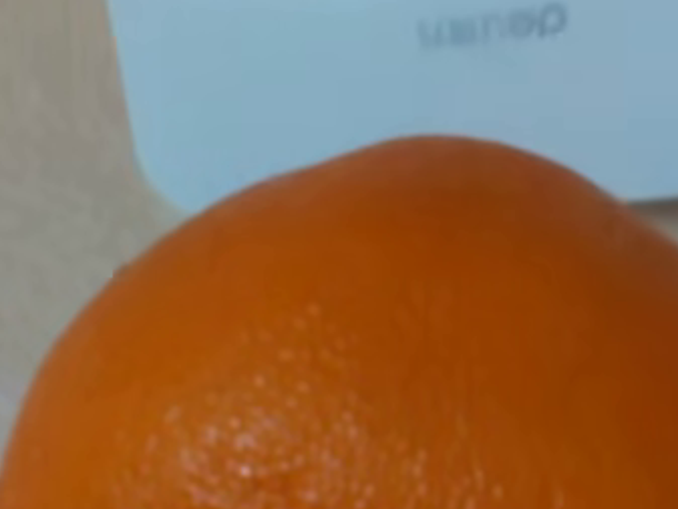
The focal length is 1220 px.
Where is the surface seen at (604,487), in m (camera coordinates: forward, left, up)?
(0.078, -0.017, -0.015)

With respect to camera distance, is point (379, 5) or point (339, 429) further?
point (379, 5)

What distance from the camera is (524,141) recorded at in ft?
0.633

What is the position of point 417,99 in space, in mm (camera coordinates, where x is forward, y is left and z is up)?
(195, -12, 25)

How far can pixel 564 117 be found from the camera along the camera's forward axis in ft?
0.626

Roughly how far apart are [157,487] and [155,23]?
0.441ft

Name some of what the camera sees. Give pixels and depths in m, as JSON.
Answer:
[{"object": "white case", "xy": [532, 5], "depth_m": 0.187}, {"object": "orange fruit", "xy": [421, 457], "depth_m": 0.079}]

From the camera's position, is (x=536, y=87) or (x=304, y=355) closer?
(x=304, y=355)

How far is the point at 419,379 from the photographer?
0.080 metres

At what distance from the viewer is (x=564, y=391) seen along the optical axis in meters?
0.080

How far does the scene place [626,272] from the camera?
0.087 meters

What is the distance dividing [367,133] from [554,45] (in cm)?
3.3

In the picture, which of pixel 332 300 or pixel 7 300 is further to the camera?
pixel 7 300

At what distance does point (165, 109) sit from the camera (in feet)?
0.685

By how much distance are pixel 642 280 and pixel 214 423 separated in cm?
3.2

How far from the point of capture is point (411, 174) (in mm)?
91

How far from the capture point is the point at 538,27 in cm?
18.8
